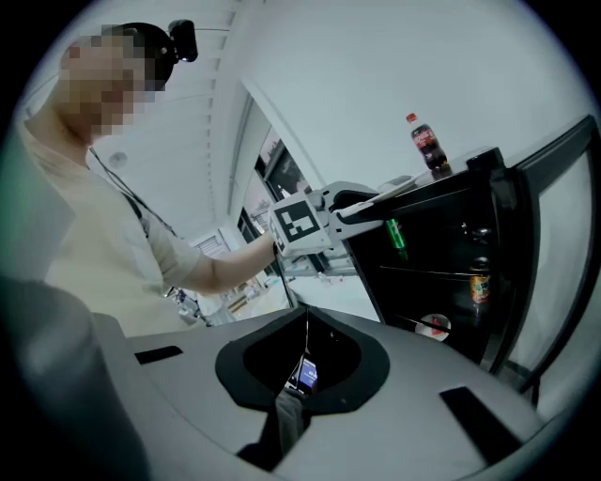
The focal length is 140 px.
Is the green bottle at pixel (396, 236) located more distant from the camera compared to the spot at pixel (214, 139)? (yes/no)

no

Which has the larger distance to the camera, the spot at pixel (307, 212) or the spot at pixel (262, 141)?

spot at pixel (262, 141)

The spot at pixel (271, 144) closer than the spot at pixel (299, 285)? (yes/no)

yes

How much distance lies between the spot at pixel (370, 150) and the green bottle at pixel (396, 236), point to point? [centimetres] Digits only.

39

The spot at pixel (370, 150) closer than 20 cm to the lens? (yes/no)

no

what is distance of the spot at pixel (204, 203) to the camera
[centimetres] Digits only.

276

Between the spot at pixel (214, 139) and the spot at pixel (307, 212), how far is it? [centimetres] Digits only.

227

